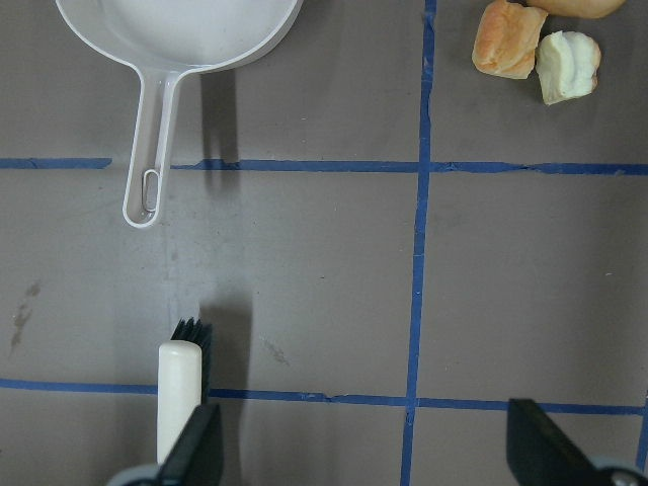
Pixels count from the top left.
The camera is separated from the spot at pixel x=412, y=298 by 0.465 m.
The camera is separated from the spot at pixel x=338, y=336 by 0.478 m.
The camera is separated from the spot at pixel x=244, y=39 by 0.430 m.
The camera is separated from the spot at pixel x=357, y=191 by 0.449 m.
The camera is separated from the spot at pixel x=122, y=363 by 0.501 m.
